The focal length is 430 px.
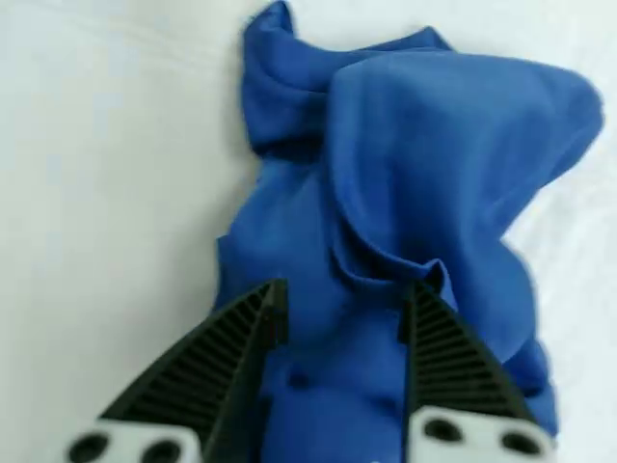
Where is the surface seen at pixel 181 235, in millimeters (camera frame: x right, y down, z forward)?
(-62, 2, 213)

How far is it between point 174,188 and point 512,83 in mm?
154

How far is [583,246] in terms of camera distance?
175mm

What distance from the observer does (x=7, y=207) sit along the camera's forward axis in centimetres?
23.5

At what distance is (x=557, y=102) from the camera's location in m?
0.142

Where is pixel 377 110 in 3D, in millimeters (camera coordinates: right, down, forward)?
(22, -40, 142)

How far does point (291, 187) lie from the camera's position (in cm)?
17.2

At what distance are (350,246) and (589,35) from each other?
5.32 inches

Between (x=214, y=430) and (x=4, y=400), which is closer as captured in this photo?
(x=214, y=430)

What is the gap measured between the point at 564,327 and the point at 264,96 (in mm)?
154

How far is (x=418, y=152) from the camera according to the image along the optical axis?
0.137 metres

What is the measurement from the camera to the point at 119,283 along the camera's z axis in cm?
21.8

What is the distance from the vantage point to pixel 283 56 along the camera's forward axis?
0.571 ft

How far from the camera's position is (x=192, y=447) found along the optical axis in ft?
0.232

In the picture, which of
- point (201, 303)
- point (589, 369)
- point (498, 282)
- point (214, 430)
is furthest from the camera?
point (201, 303)

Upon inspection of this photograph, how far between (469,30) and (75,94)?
0.198 metres

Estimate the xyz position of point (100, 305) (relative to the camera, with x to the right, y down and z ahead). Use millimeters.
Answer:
(-104, 37, 219)

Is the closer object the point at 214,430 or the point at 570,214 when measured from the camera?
the point at 214,430

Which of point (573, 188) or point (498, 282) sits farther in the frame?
point (573, 188)

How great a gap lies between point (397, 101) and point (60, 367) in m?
0.207

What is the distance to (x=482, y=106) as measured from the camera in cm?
13.2

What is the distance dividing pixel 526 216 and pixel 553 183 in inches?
0.66

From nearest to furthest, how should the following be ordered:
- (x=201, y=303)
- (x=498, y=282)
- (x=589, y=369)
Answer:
(x=498, y=282), (x=589, y=369), (x=201, y=303)
